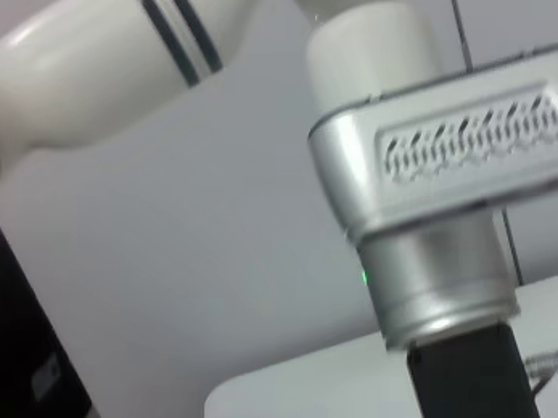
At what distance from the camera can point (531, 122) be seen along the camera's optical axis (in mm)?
362

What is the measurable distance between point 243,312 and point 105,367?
13.6cm

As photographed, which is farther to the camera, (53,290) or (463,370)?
(53,290)

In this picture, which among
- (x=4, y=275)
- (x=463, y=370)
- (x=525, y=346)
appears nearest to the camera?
(x=463, y=370)

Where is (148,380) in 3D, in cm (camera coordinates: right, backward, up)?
(-11.7, -87.5, -15.4)

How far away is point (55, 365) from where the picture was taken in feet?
3.345

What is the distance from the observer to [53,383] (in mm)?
1016

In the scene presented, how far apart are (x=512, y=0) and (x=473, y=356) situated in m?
0.410

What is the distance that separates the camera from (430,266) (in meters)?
0.389

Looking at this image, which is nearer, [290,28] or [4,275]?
[290,28]

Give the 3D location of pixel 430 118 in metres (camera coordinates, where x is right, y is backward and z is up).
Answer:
(0.057, -0.367, 0.034)

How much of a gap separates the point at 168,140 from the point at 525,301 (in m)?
0.314

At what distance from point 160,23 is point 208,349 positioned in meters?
0.470

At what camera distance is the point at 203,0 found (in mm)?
440

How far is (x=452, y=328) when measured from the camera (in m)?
0.387

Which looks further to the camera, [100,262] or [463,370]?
[100,262]

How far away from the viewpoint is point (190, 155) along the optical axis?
2.561ft

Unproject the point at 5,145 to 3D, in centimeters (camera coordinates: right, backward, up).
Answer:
(-12.0, -44.5, 2.8)

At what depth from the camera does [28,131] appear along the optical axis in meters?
0.446

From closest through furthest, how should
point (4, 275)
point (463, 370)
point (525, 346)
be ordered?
point (463, 370)
point (525, 346)
point (4, 275)

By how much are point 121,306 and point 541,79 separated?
1.800 feet

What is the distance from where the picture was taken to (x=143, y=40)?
0.439 m
